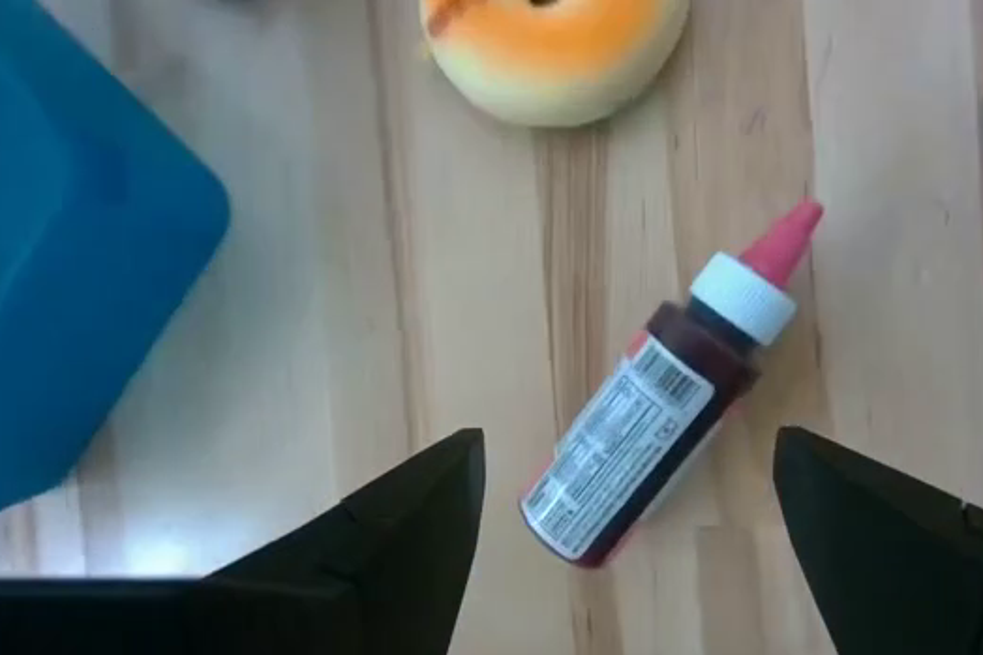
**If I wanted my jaws lined up with the bottle at x=650, y=419, how far would I slide sideways? (in centimeters) Tell me briefly.**
0.8 centimeters right, roughly.

**From the jaws, how far left or right is the blue bin at x=98, y=199? (in centimeters) Tell me briefly.**
15.3 centimeters left, more or less.

**Please tell me the depth of the bottle at x=650, y=419 as seen from the camera. (in centimeters) Tell me briefly.**
The depth is 15.2 centimeters.

**To get the blue bin at x=98, y=199 straight ahead of the gripper, up or down in its camera view? Tell me briefly.**
Up, in its own frame.

**From the fingertips, how far forward (along the gripper axis) is the blue bin at x=98, y=199? (in centimeters) Tell me briefly.**
About 8.5 centimeters.

